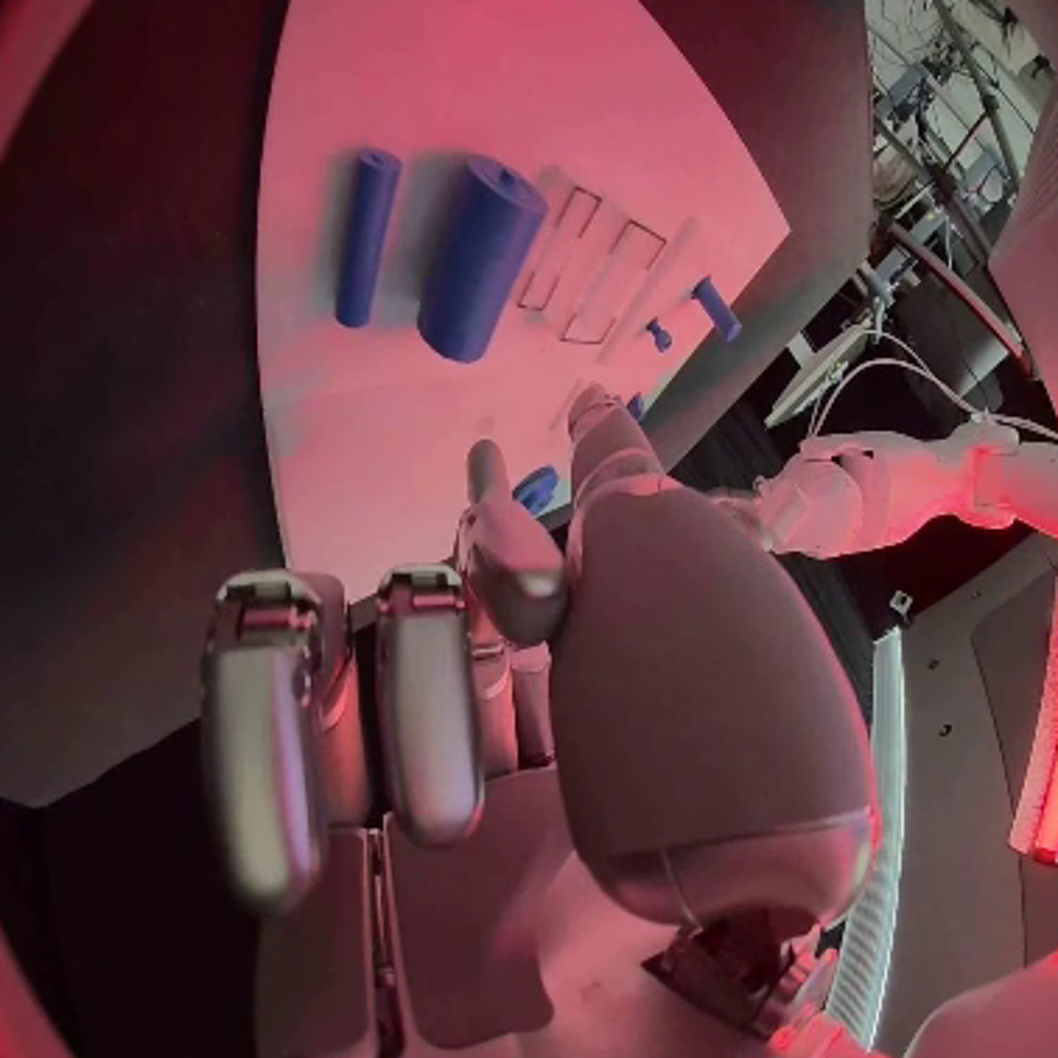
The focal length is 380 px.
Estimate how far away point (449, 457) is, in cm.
25.5
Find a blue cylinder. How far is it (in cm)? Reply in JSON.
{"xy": [494, 216], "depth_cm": 10.5}
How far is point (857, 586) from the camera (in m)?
2.499
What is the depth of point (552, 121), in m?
0.110
